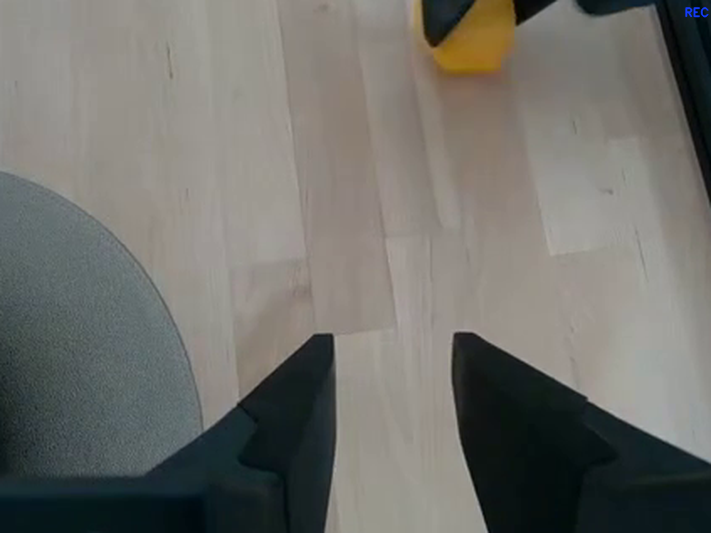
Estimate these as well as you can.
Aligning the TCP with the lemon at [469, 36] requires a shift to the right.
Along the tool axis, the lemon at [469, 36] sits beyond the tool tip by 24.1 centimeters.
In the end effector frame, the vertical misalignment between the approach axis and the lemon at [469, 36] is 7.4 centimeters up.
